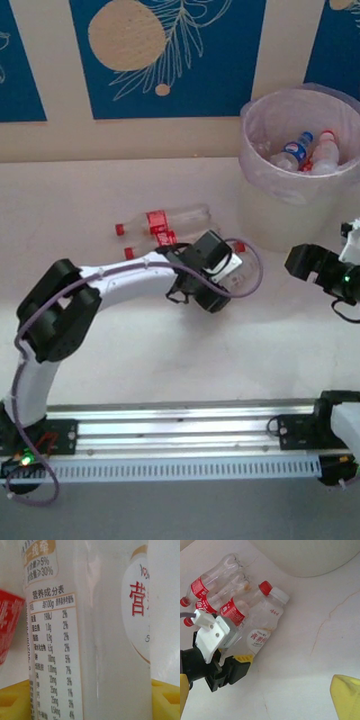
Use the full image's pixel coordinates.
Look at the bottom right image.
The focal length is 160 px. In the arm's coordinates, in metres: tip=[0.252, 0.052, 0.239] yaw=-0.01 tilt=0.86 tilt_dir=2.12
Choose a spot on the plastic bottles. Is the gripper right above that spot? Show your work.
Plastic bottles: at (226, 595)
Spot straight below the gripper: (326, 669)
Gap right in the image ≈ -0.213 m
Gap up in the image ≈ 0.177 m
Image right, in the arm's axes = (cos(yaw), sin(yaw)) = (cos(-0.01), sin(-0.01)) = (1.000, -0.010)
Image up, in the arm's axes = (-sin(yaw), cos(yaw)) = (0.010, 1.000)
Move = gap right * image right + gap up * image up = -0.213 * (1.000, -0.010) + 0.177 * (0.010, 1.000) = (-0.211, 0.179) m
Target = tip + move = (0.252, 0.052) + (-0.211, 0.179) = (0.041, 0.231) m
Length of the move = sqrt((-0.211)^2 + 0.179^2) = 0.277 m
Lined up (within 0.02 m)? 0.277 >= 0.02, so no
